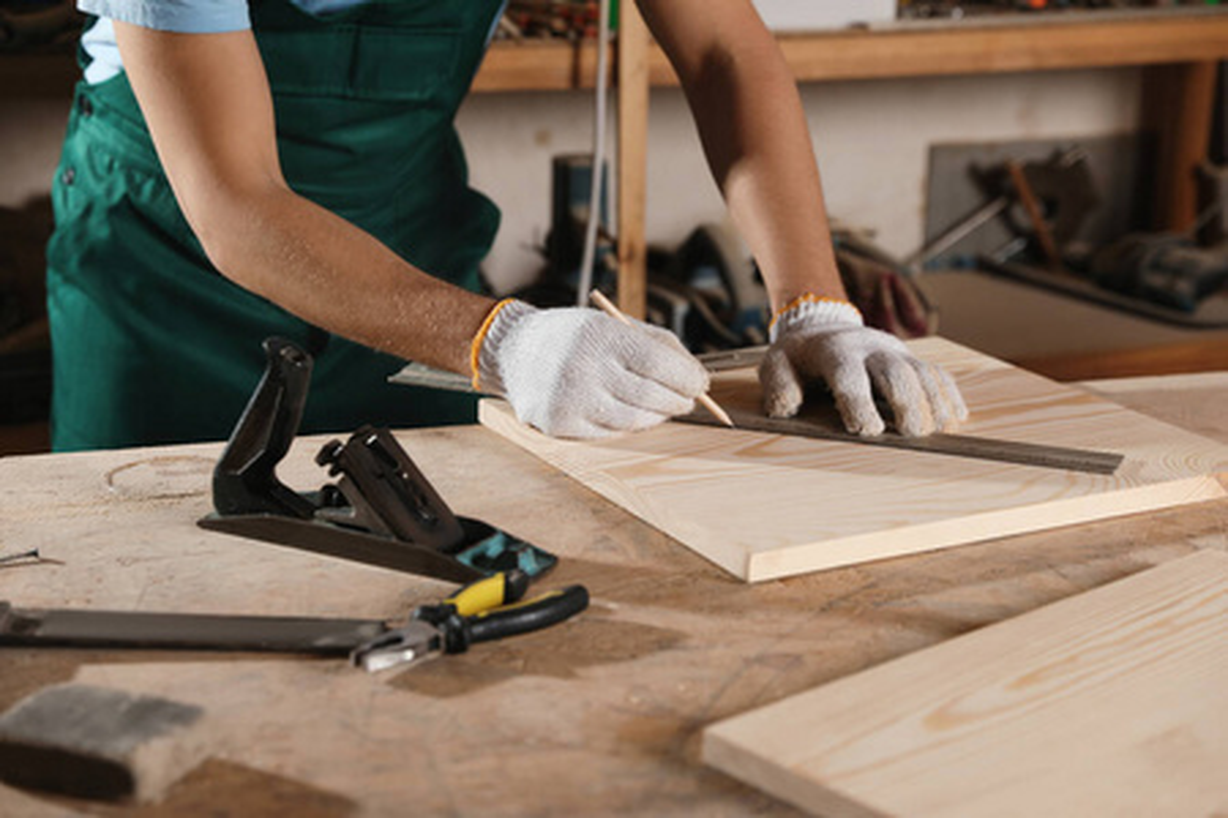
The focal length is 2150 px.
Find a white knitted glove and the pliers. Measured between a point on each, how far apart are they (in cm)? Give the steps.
White knitted glove: at (585, 369), depth ≈ 147.9 cm
Pliers: at (470, 620), depth ≈ 123.5 cm
Difference in the image plane ≈ 16.1 cm
Depth difference = 147.9 - 123.5 = 24.4 cm
Total distance = sqrt(difference in the image plane^2 + depth difference^2) = sqrt(16.1^2 + 24.4^2) = 29.2 cm
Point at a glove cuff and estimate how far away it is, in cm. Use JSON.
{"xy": [492, 344], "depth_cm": 153.9}
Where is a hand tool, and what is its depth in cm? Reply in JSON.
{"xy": [841, 434], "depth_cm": 152.6}
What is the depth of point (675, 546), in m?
1.38
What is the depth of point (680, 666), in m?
1.22
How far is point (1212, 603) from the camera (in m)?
1.28
